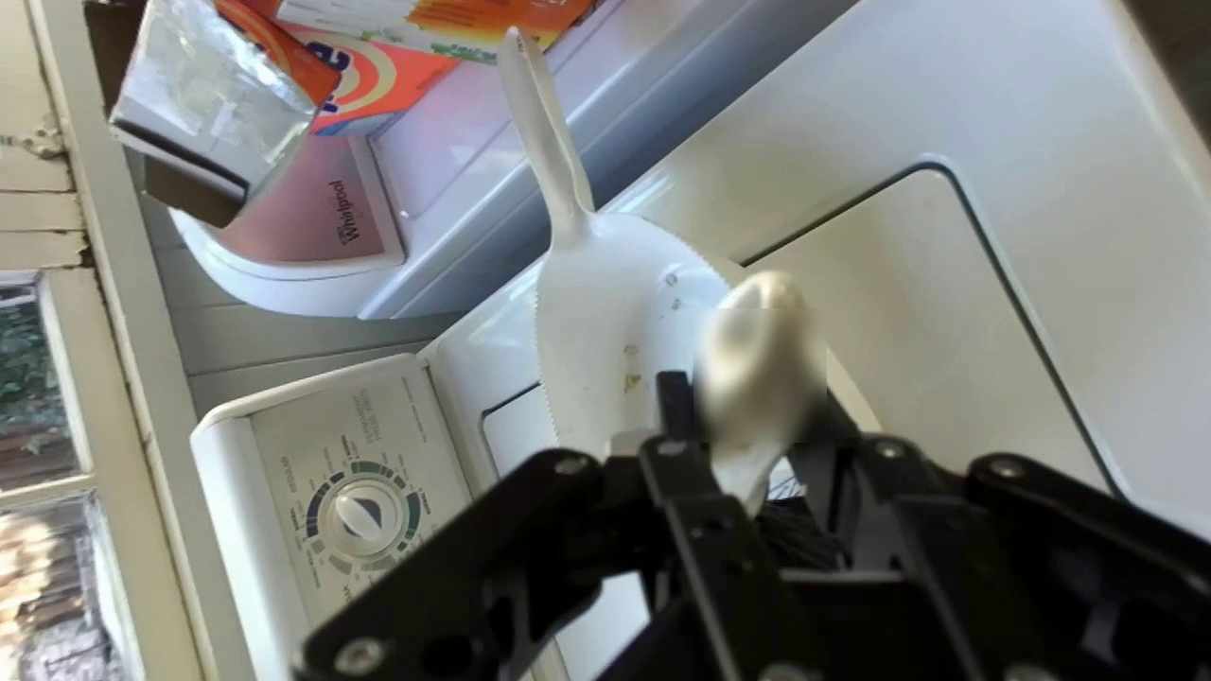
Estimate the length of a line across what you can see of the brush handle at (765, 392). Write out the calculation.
Real size ≈ 2.7 cm
Edges: (696, 353), (806, 415)
Size in pixels = sqrt((806 - 696)^2 + (415 - 353)^2) = 126 px
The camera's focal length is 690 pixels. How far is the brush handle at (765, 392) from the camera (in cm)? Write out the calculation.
Depth = focal length * real size / size in pixels = 690 * 2.7 / 126 = 14.8 cm
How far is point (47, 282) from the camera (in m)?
0.776
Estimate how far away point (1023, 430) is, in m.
0.323
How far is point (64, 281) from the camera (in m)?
0.784
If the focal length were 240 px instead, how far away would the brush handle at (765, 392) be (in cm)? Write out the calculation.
Depth = focal length * real size / size in pixels = 240 * 2.7 / 126 = 5.1 cm
